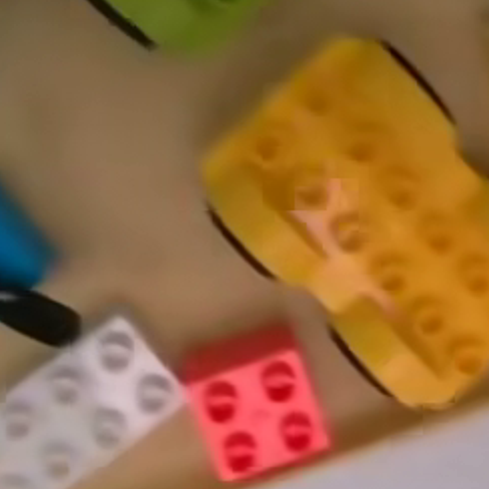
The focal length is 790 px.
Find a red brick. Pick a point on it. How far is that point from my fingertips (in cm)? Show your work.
Where the fingertips would meet: pixel (283, 469), depth ≈ 9.5 cm
Red brick: pixel (259, 405), depth ≈ 20.9 cm
Ahead = object depth - fingertip depth = 20.9 - 9.5 = 11.4 cm
Right of the fingertips ≈ -0.6 cm
Down from the fingertips ≈ 2.4 cm
Straight-line distance = √(ahead² + right² + down²) = √(11.4² + (-0.6)² + 2.4²) = 11.7 cm
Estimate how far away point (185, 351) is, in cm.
22.3
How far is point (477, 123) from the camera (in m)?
0.217
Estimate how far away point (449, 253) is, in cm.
20.3
